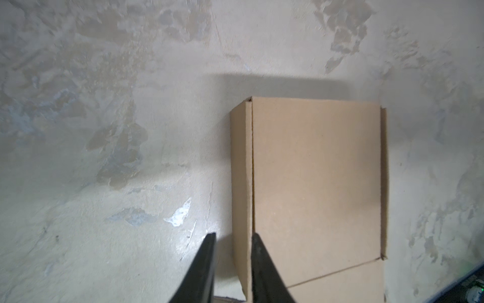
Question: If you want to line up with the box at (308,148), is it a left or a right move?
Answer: right

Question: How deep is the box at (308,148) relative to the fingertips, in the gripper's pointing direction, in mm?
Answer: 71 millimetres

